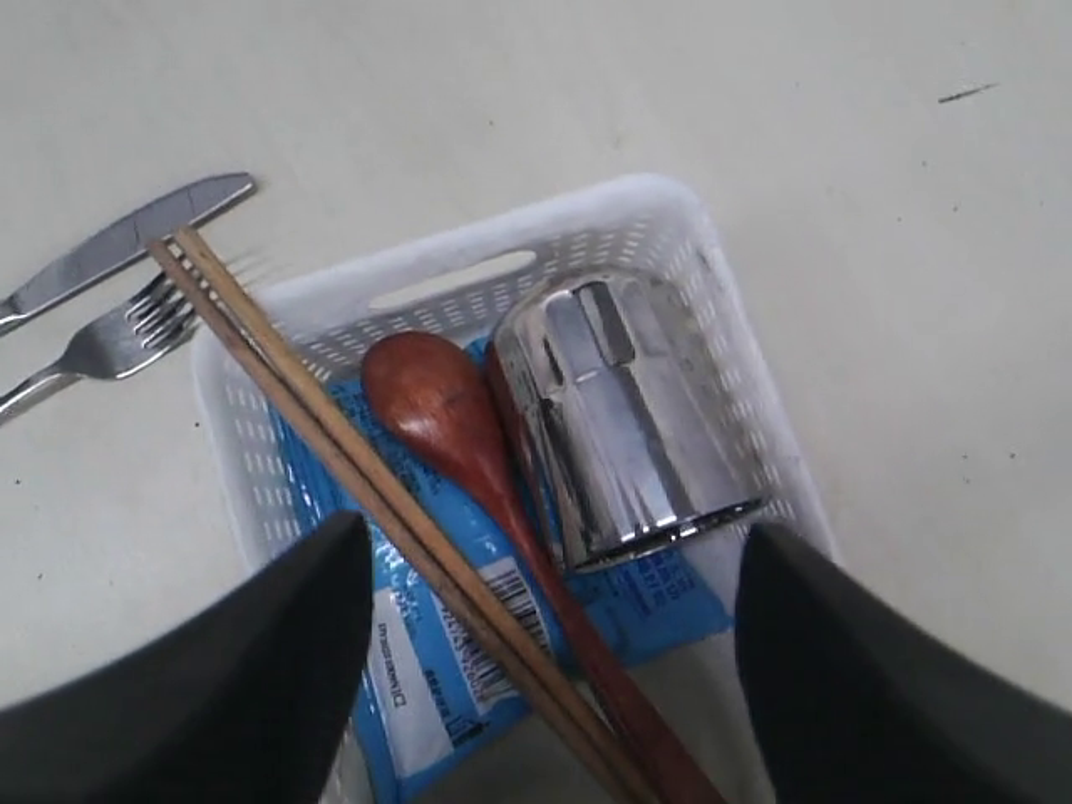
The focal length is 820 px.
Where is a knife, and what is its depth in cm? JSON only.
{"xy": [118, 247], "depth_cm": 31.9}
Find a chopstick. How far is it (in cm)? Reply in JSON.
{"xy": [355, 456], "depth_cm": 22.7}
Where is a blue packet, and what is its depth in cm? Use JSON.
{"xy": [438, 699], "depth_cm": 24.1}
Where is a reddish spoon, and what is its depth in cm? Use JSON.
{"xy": [426, 389], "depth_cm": 24.5}
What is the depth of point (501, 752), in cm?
28.4
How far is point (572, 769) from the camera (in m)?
0.282
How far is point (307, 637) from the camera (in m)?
0.094
